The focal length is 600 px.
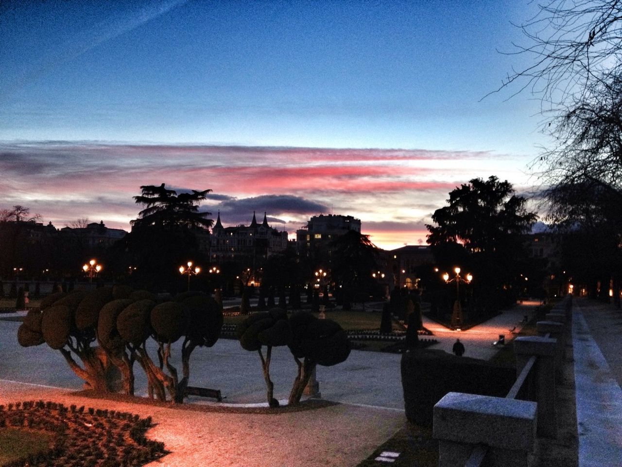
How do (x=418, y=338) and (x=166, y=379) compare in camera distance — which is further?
(x=418, y=338)

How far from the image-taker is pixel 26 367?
62.5 ft

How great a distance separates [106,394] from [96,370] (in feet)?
2.40

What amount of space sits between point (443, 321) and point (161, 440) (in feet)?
106

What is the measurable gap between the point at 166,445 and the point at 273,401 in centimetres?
338

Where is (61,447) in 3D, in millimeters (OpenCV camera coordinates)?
(-3860, 3318, 9258)

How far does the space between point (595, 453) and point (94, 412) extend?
8.91 m

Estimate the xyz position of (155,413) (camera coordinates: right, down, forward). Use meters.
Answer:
(-3.07, 3.55, 11.78)

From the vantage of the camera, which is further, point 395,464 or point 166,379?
point 166,379

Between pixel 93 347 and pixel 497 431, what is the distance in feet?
41.7

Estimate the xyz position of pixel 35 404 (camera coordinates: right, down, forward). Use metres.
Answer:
(-5.72, 3.54, 12.39)

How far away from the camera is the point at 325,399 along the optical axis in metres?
14.0

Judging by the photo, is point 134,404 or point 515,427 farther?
point 134,404

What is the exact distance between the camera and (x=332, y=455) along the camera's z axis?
353 inches

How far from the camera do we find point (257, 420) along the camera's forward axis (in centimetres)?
1123

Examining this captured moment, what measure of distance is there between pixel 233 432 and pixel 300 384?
2.80 m

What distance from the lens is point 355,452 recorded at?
29.8ft

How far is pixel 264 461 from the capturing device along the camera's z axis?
341 inches

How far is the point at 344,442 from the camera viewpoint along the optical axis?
964cm

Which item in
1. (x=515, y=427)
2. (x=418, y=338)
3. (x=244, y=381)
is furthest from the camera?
(x=418, y=338)

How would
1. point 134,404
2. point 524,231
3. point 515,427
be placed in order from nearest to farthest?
1. point 515,427
2. point 134,404
3. point 524,231

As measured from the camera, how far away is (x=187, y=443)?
9.68m

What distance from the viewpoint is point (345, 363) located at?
2080cm
